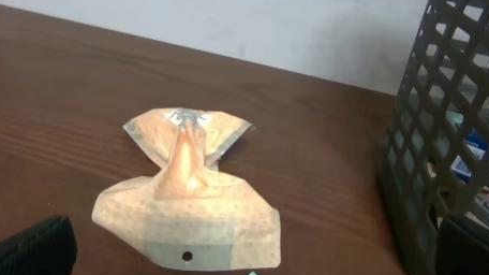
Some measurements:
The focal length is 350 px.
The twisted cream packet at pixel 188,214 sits 173 millimetres from the gripper's fingertips.
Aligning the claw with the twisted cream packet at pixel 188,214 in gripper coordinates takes 38 millimetres to the left and 109 millimetres down.
